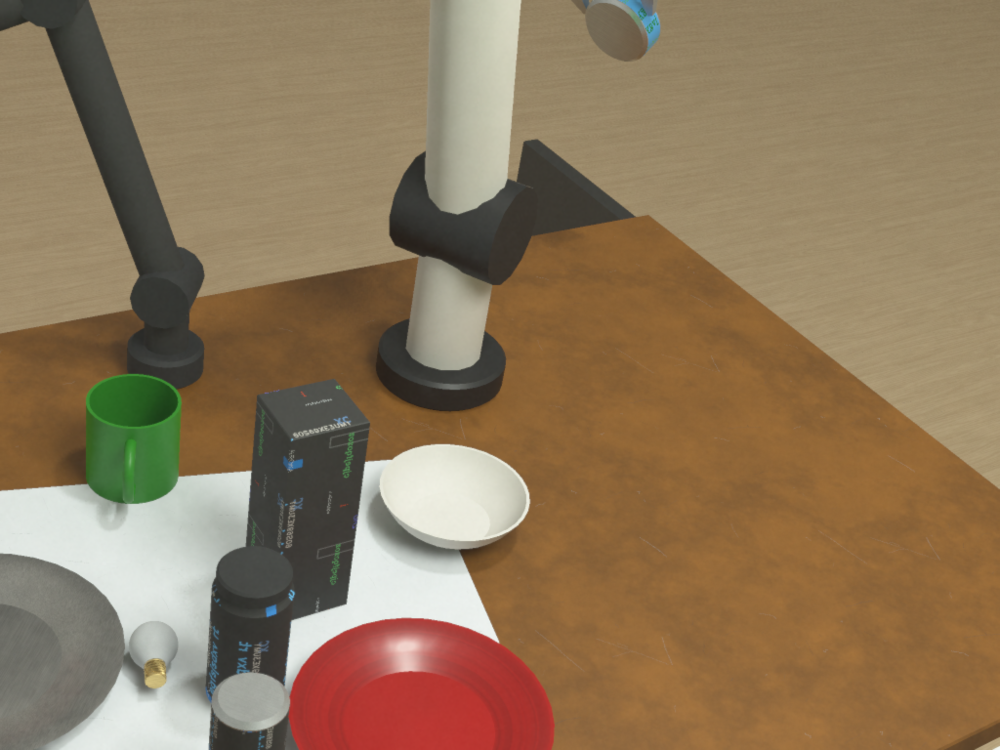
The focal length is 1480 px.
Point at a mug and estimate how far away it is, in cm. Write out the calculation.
Location: (133, 450)
Edge pixels: (86, 438), (179, 438)
Size in pixels = 179 - 86 = 93 px
True size ≈ 8.1 cm
Distance from the camera = focal length · true size / size in pixels = 1480 · 8.1 / 93 = 128.9 cm
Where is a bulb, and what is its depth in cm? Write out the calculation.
Location: (153, 650)
Edge pixels: (129, 645), (171, 660)
Size in pixels = √((171 - 129)² + (660 - 645)²) = 45 px
True size ≈ 3.5 cm
Distance from the camera = focal length · true size / size in pixels = 1480 · 3.5 / 45 = 115.1 cm
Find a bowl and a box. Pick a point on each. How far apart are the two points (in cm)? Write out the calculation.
Bowl: at (454, 495), depth ≈ 142.9 cm
Box: at (309, 487), depth ≈ 118.3 cm
Gap in the image plane ≈ 11.2 cm
Depth gap = 142.9 - 118.3 = 24.6 cm
Total distance = √(gap in the image plane² + depth gap²) = √(11.2² + 24.6²) = 27.0 cm
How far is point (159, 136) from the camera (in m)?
3.389
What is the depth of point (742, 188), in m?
3.635
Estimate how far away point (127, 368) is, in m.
1.515
